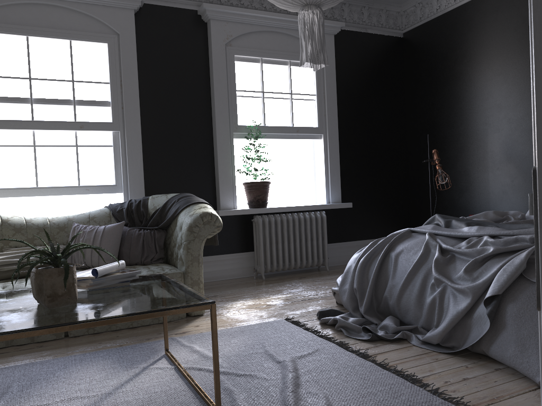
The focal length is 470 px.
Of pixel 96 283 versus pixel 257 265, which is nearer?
pixel 96 283

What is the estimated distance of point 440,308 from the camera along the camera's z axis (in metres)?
3.13

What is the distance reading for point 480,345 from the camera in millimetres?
2833

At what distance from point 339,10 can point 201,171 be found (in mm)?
3169

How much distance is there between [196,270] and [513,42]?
468 cm

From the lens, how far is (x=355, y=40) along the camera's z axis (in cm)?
700

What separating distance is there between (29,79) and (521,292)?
504 cm

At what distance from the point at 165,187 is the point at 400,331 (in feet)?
11.5

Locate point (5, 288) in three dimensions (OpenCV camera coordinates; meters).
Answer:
(-2.09, 0.60, 3.68)

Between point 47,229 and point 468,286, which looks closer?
point 468,286

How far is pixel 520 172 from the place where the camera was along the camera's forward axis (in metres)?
5.72

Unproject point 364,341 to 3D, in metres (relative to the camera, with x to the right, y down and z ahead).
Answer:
(0.66, 0.91, 3.31)

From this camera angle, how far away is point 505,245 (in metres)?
3.05

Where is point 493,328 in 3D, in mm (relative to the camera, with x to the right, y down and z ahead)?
(1305, 681, 2759)

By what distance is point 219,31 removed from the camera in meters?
5.94

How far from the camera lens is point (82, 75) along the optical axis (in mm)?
5295

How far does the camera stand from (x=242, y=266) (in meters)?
6.22

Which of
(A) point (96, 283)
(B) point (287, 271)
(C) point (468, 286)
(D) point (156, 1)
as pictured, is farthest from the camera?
(B) point (287, 271)

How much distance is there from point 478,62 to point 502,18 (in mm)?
577

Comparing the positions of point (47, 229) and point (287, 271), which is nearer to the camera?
point (47, 229)

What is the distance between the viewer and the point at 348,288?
3.88 meters

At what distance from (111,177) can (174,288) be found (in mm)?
3291

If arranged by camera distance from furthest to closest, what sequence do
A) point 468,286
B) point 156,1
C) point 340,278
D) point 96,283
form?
point 156,1 > point 340,278 > point 468,286 > point 96,283
